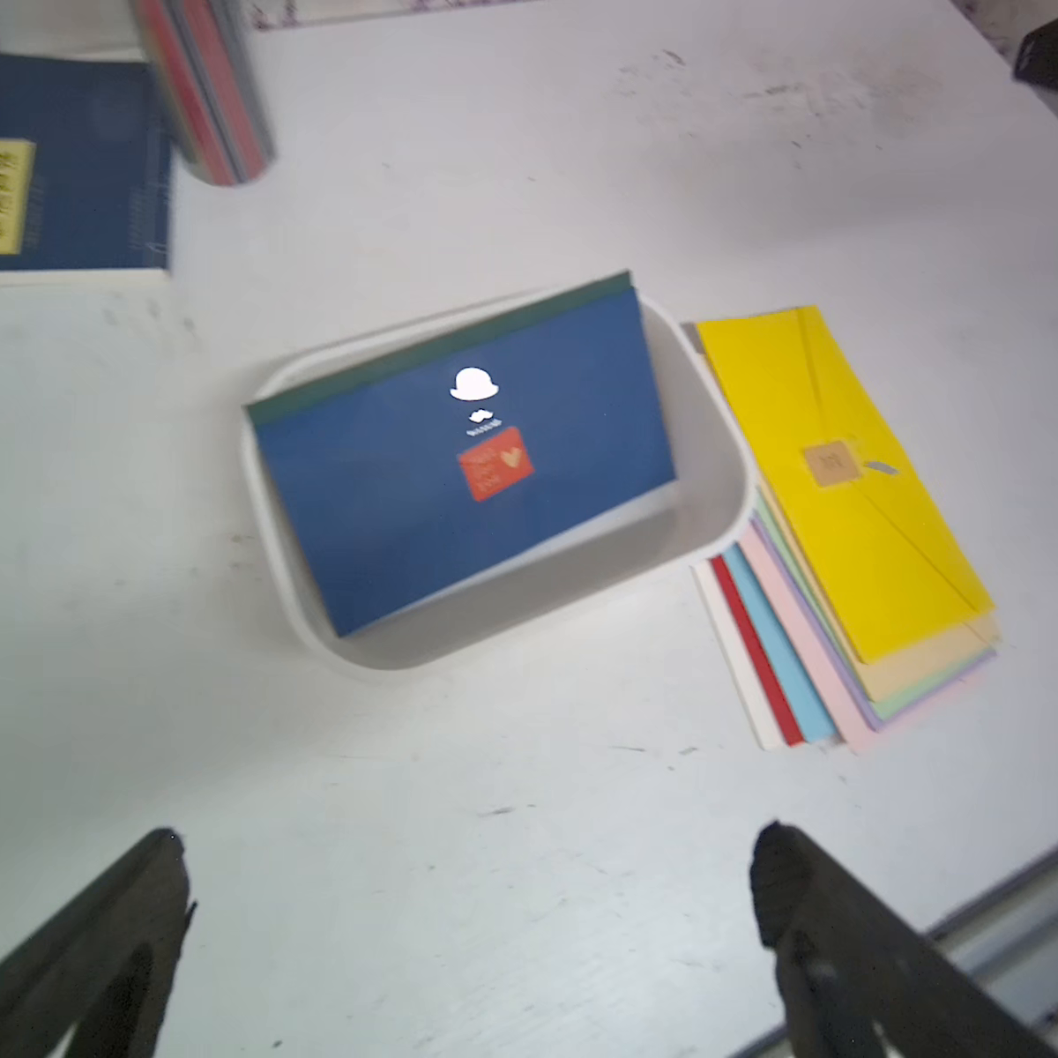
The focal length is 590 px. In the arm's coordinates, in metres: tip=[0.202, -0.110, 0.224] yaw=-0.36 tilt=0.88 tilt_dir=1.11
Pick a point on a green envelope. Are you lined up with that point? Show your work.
Green envelope: pixel (908, 690)
Spot straight below the gripper: (431, 812)
Offset right in the image: about 0.275 m
Offset up in the image: about 0.059 m
Image right, in the arm's axes = (cos(yaw), sin(yaw)) = (cos(-0.36), sin(-0.36)) = (0.936, -0.352)
Image up, in the arm's axes = (-sin(yaw), cos(yaw)) = (0.352, 0.936)
Move = offset right * image right + offset up * image up = 0.275 * (0.936, -0.352) + 0.059 * (0.352, 0.936) = (0.278, -0.042) m
Goal = tip + move = (0.202, -0.110) + (0.278, -0.042) = (0.480, -0.152) m
Length of the move = sqrt(0.278^2 + (-0.042)^2) = 0.281 m
Lined up (within 0.02 m)? 0.281 >= 0.02, so no
